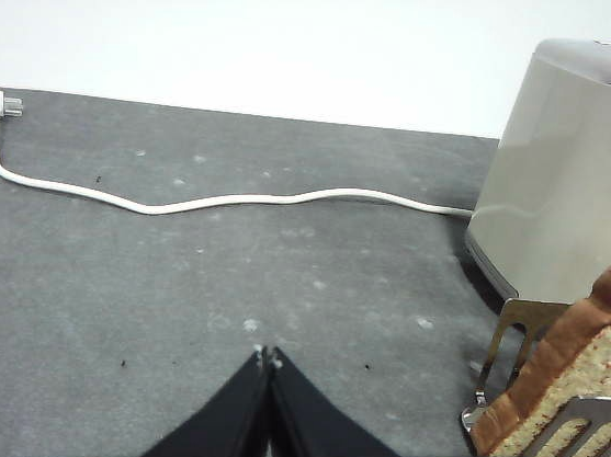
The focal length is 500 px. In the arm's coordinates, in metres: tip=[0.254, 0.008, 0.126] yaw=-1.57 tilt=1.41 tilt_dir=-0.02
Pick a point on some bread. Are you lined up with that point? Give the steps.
Bread: pixel (566, 361)
Where the gripper would land if it went straight down: below the image
Offset right in the image ≈ 0.123 m
Offset up in the image ≈ 0.051 m
Image right, in the arm's axes = (cos(yaw), sin(yaw)) = (cos(-1.57), sin(-1.57)) = (0.001, -1.000)
Image up, in the arm's axes = (-sin(yaw), cos(yaw)) = (1.000, 0.001)
Move = offset right × image right + offset up × image up = 0.123 × (0.001, -1.000) + 0.051 × (1.000, 0.001) = (0.051, -0.123) m
Target = tip + move = (0.254, 0.008) + (0.051, -0.123) = (0.305, -0.115) m
Length of the move = √(0.051² + (-0.123)²) = 0.133 m
Lined up (within 0.02 m)? 0.133 ≥ 0.02, so no
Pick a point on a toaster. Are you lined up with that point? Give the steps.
Toaster: pixel (557, 185)
Where the gripper would land if it went straight down: below the image
Offset right in the image ≈ 0.183 m
Offset up in the image ≈ 0.195 m
Image right, in the arm's axes = (cos(yaw), sin(yaw)) = (cos(-1.57), sin(-1.57)) = (0.001, -1.000)
Image up, in the arm's axes = (-sin(yaw), cos(yaw)) = (1.000, 0.001)
Move = offset right × image right + offset up × image up = 0.183 × (0.001, -1.000) + 0.195 × (1.000, 0.001) = (0.195, -0.183) m
Target = tip + move = (0.254, 0.008) + (0.195, -0.183) = (0.449, -0.175) m
Length of the move = √(0.195² + (-0.183)²) = 0.267 m
Lined up (within 0.02 m)? 0.267 ≥ 0.02, so no
